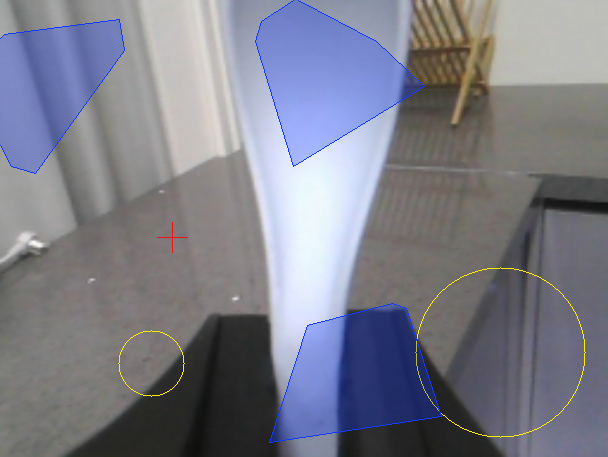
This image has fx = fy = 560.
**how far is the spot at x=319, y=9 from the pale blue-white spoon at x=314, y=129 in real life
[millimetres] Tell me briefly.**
24 mm or so.

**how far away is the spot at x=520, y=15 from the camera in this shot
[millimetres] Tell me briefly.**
About 1317 mm from the camera.

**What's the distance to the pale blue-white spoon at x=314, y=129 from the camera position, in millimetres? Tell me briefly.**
Somewhere near 118 mm.

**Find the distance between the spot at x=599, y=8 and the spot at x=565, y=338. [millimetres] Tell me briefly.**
About 767 mm apart.

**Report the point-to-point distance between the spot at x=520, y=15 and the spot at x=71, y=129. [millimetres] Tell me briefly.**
roughly 1038 mm

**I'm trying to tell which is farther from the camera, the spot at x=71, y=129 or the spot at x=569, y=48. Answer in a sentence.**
My answer is the spot at x=569, y=48.

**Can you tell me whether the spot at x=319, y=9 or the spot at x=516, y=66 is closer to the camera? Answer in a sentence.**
The spot at x=319, y=9 is nearer the lens.

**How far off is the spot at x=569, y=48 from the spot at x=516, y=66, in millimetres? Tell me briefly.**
Roughly 122 mm.

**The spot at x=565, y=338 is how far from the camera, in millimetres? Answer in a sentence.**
The depth is 941 mm.

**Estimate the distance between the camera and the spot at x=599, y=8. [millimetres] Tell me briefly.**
1240 mm from the camera.

